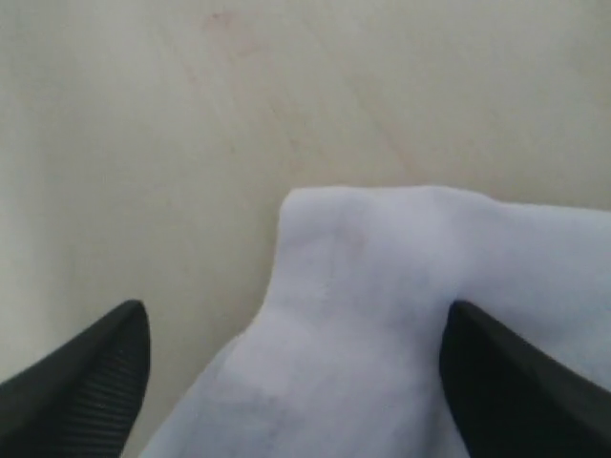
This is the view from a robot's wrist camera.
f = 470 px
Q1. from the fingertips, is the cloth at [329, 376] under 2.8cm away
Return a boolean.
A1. True

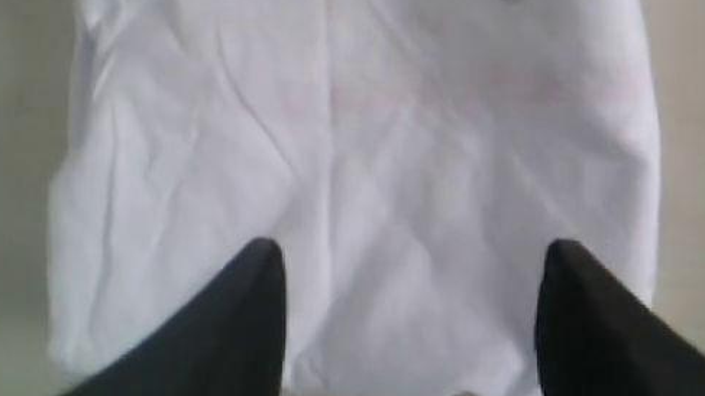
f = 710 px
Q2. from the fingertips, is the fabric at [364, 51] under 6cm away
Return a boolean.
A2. False

